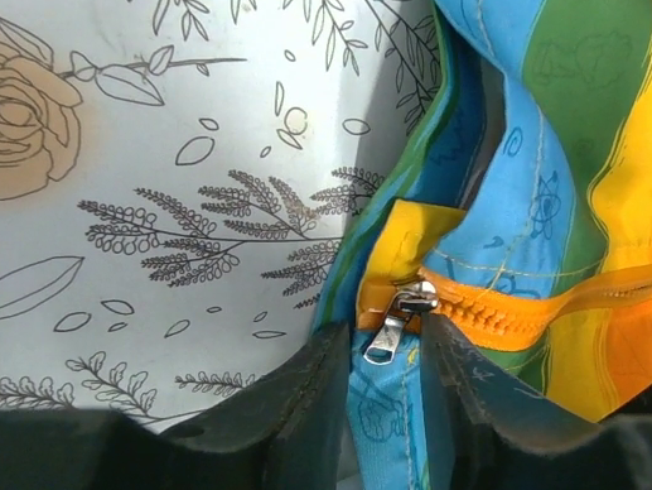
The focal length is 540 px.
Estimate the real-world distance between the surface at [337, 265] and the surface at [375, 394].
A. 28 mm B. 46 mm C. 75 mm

B.

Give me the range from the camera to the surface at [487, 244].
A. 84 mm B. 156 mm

B.

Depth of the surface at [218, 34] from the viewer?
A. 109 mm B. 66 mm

A.

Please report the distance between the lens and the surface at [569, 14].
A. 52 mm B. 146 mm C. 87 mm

B.

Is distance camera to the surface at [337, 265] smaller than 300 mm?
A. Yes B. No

A.

